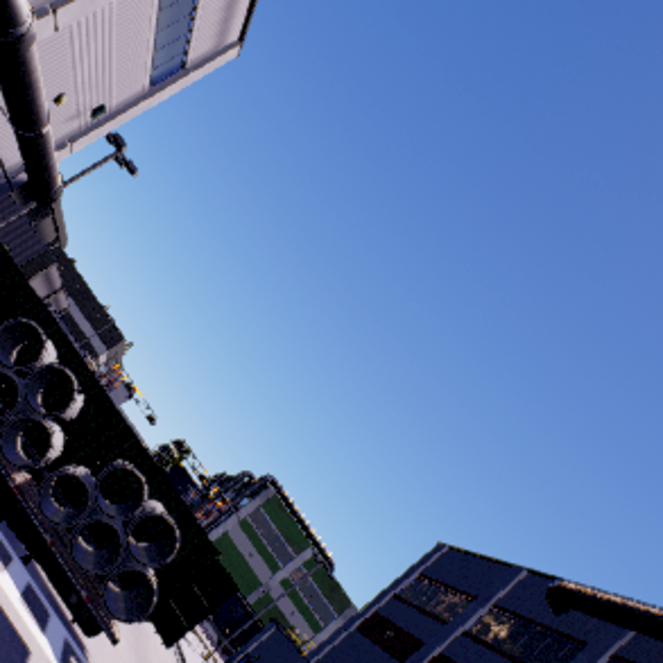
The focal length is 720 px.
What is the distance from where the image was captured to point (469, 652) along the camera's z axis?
32.2 metres

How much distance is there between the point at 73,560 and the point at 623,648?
74.0 ft

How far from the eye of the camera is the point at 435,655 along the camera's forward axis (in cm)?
3352

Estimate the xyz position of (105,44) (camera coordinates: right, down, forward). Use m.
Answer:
(-6.64, -8.34, 19.89)

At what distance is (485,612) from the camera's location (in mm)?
34515

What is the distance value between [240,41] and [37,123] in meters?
10.9

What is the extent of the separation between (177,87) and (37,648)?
20038mm

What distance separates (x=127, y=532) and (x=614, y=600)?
2153 centimetres

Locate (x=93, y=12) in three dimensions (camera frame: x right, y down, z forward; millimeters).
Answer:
(-6336, -8426, 18038)

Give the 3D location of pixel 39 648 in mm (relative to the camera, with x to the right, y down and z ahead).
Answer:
(-5253, 5625, 12376)

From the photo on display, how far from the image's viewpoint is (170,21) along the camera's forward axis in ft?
71.4

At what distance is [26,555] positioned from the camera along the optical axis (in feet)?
50.5

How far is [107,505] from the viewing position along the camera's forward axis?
12.1m

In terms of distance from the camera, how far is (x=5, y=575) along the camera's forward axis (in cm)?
1323

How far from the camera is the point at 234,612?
7523 centimetres

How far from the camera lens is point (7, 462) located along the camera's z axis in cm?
1060
